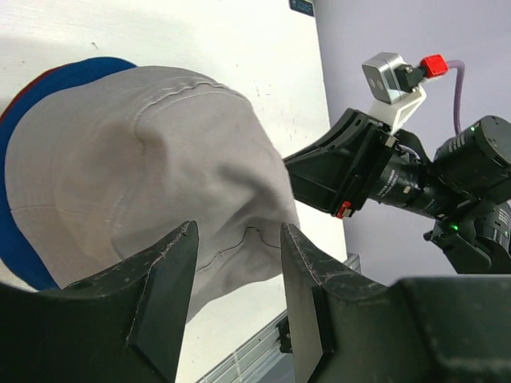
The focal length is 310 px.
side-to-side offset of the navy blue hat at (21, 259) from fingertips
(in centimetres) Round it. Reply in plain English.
Lining my fingers up with the navy blue hat at (21, 259) takes a sideways move of 17 cm left.
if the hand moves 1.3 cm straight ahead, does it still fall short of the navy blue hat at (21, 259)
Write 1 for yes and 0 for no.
1
